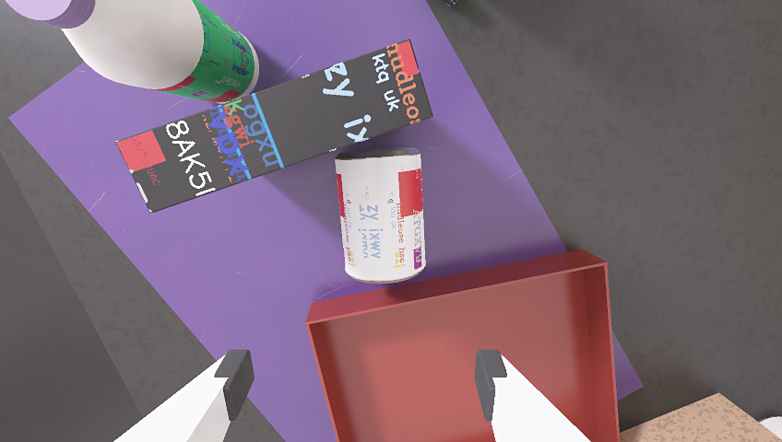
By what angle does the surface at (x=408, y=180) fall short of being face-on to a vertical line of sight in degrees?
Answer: 40
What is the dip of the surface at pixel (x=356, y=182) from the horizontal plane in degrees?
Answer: 31
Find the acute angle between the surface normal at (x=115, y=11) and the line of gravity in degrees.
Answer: 63
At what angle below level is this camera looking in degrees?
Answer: 77
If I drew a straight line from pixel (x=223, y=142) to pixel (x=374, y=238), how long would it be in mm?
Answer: 159
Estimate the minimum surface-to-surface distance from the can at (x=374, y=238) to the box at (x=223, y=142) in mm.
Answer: 4
